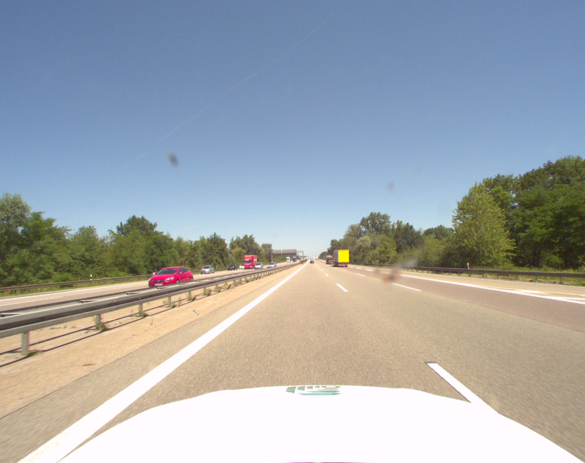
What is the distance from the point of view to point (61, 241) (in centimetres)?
8113

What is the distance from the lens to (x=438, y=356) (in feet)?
16.7

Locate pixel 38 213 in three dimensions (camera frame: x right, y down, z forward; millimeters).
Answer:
(-27659, -1807, 38493)

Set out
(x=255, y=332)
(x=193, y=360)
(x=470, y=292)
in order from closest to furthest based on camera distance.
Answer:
(x=193, y=360), (x=255, y=332), (x=470, y=292)

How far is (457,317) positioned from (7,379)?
362 inches

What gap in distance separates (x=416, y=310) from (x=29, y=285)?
3516 centimetres

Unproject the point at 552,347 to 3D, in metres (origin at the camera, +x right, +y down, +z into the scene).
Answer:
(4.49, 1.96, 5.41)

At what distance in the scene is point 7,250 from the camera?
1370 inches

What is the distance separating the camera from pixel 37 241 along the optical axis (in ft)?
124

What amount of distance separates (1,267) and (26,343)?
1557 inches

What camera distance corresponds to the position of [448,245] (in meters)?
42.0

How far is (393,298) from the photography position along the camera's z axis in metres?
13.2

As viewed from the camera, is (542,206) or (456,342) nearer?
(456,342)

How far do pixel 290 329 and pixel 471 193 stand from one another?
37628 mm

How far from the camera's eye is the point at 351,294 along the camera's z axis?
48.5 ft

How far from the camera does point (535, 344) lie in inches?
224

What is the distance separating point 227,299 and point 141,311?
12.0 ft

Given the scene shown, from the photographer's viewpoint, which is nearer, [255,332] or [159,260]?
[255,332]

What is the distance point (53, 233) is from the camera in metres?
40.3

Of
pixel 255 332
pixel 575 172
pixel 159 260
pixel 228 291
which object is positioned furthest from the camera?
pixel 575 172

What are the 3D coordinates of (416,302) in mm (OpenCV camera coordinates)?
(4539, 2556, 11803)

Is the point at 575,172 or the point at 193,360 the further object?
the point at 575,172

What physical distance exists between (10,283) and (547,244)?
63.0 metres
